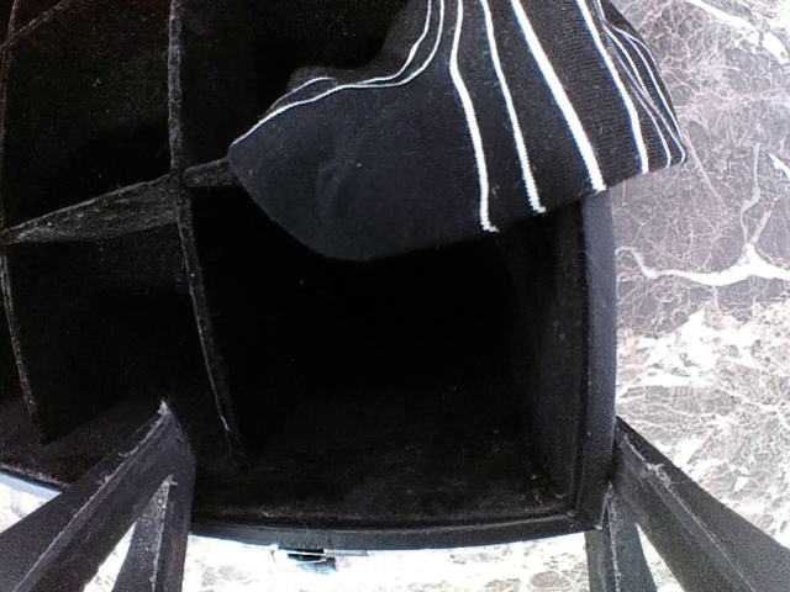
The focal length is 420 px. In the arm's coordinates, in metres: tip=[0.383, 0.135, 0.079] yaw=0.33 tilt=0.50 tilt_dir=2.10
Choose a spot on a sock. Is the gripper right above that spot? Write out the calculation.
Sock: at (498, 111)
Going straight down, the gripper lands at: (408, 366)
Error right in the picture ≈ 0.018 m
Error up in the picture ≈ 0.062 m
Picture right, in the arm's axes = (cos(yaw), sin(yaw)) = (cos(0.33), sin(0.33)) = (0.946, 0.324)
Picture up, in the arm's axes = (-sin(yaw), cos(yaw)) = (-0.324, 0.946)
Move = error right × picture right + error up × picture up = 0.018 × (0.946, 0.324) + 0.062 × (-0.324, 0.946) = (-0.003, 0.064) m
Goal = tip + move = (0.383, 0.135) + (-0.003, 0.064) = (0.380, 0.199) m
Distance to move = √((-0.003)² + 0.064²) = 0.064 m
Lined up (within 0.02 m)? 0.064 ≥ 0.02, so no
